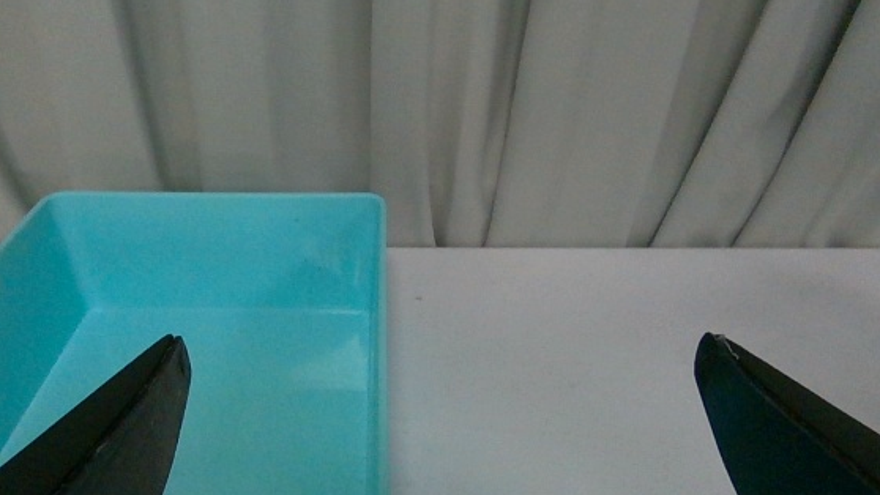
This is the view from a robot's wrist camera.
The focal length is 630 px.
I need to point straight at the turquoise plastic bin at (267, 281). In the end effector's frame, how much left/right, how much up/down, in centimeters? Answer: 9.1 centimeters to the left, 21.8 centimeters down.
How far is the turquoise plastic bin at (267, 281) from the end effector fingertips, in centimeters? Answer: 38.9 centimeters.
